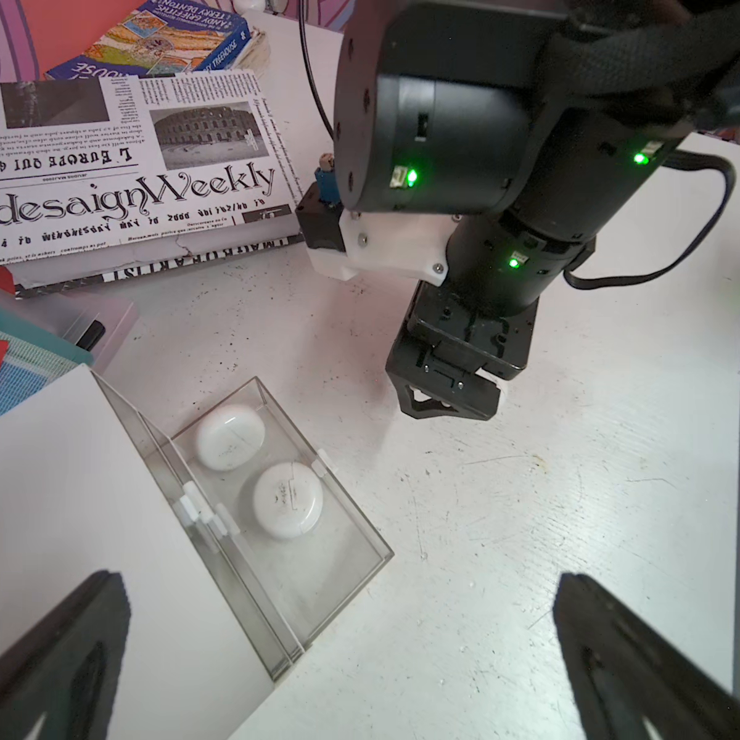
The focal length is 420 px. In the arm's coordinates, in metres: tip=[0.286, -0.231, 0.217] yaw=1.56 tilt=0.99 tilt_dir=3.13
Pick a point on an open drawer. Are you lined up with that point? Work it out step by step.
Open drawer: pixel (309, 590)
Where the gripper would land if lowered straight down: (360, 611)
Gap right in the picture: about -0.034 m
Gap up in the picture: about 0.012 m
Picture right, in the arm's axes = (cos(yaw), sin(yaw)) = (cos(1.56), sin(1.56)) = (0.011, 1.000)
Picture up, in the arm's axes = (-sin(yaw), cos(yaw)) = (-1.000, 0.011)
Move = gap right * picture right + gap up * picture up = -0.034 * (0.011, 1.000) + 0.012 * (-1.000, 0.011) = (-0.012, -0.034) m
Goal = tip + move = (0.286, -0.231) + (-0.012, -0.034) = (0.274, -0.265) m
Length of the move = sqrt((-0.012)^2 + (-0.034)^2) = 0.036 m
Lined up (within 0.02 m)? 0.036 >= 0.02, so no
